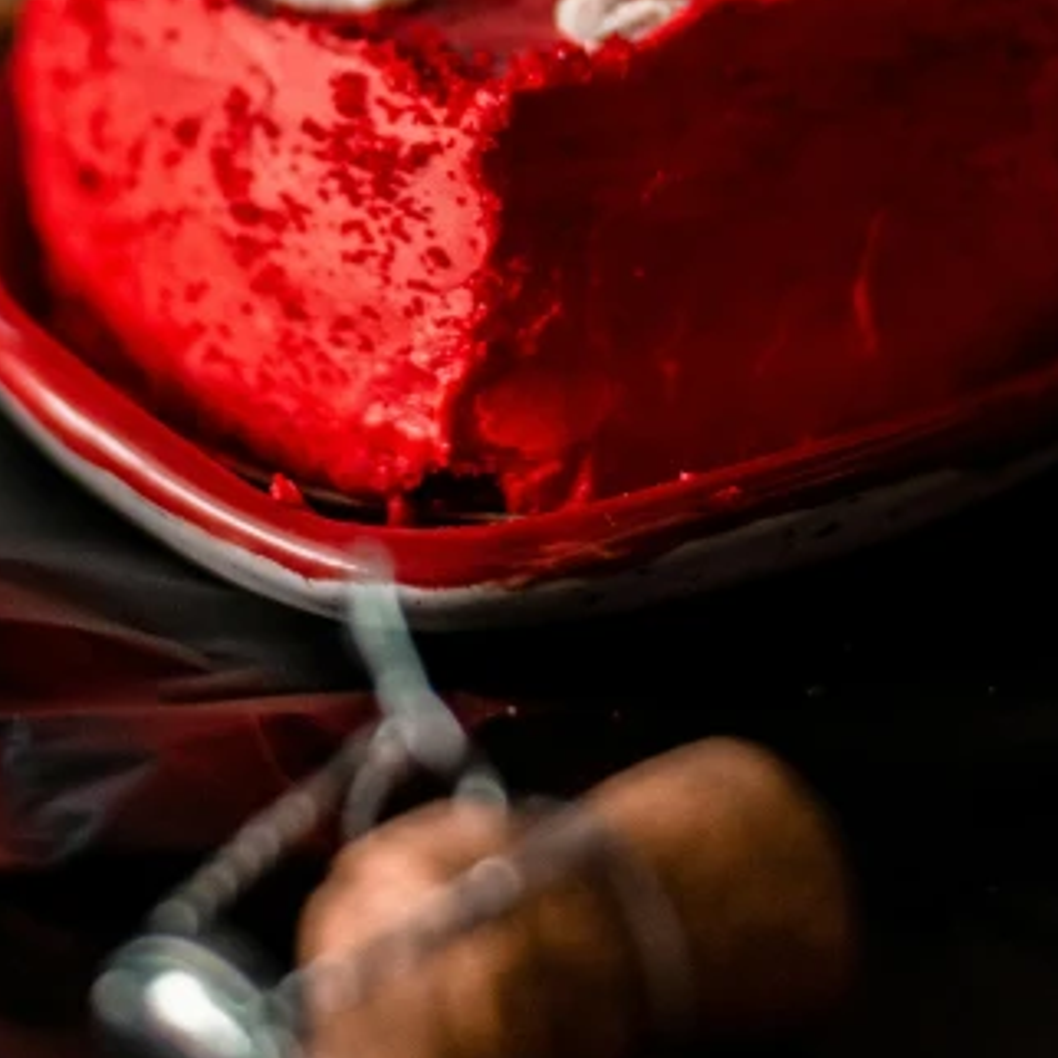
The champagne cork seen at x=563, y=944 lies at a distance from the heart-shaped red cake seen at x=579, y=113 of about 0.09 metres.
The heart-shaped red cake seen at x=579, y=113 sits 0.46 metres from the camera.
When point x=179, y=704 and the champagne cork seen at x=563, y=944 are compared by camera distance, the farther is point x=179, y=704.
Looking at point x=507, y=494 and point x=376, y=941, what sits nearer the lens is point x=376, y=941.
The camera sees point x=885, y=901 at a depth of 0.44 metres.
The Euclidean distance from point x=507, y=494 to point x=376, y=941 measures 0.07 metres.
